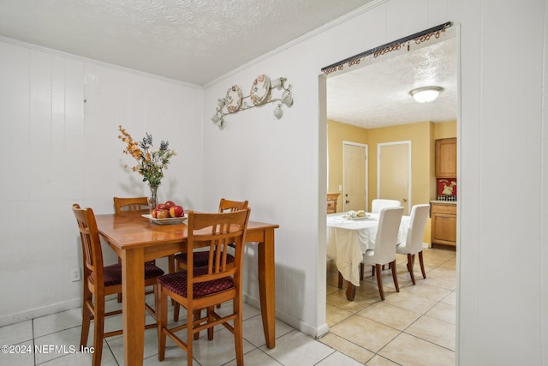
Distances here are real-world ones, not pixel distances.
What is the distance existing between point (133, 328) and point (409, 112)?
487 centimetres

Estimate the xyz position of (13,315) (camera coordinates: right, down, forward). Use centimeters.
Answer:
(-220, 112, 243)

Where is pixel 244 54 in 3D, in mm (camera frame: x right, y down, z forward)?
(-276, -1201, 2688)

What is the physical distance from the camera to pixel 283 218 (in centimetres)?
253

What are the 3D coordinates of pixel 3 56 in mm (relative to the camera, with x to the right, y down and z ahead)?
(-2264, -1062, 2408)

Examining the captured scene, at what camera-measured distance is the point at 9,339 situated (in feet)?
7.17

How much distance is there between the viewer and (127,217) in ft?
8.55

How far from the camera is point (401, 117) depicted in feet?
16.8

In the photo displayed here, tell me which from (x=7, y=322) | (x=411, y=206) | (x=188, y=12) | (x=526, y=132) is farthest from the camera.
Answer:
(x=411, y=206)

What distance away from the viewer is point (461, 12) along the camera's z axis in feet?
4.97

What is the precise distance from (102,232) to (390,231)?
2.63 meters

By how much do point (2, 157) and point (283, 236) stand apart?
2.46m

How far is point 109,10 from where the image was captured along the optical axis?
1982 millimetres

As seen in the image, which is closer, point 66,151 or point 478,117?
point 478,117

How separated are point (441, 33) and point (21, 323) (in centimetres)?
375

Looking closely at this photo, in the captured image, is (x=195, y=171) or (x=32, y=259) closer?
(x=32, y=259)

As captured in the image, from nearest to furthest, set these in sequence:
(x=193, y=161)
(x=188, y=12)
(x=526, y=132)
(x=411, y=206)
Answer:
(x=526, y=132) → (x=188, y=12) → (x=193, y=161) → (x=411, y=206)

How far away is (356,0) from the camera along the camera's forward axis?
1.86m

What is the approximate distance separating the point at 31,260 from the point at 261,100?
2494 mm

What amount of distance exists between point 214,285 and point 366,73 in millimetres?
2654

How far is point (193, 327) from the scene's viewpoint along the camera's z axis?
6.02 ft

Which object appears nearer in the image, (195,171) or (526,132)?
(526,132)

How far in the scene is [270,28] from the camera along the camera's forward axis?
223cm
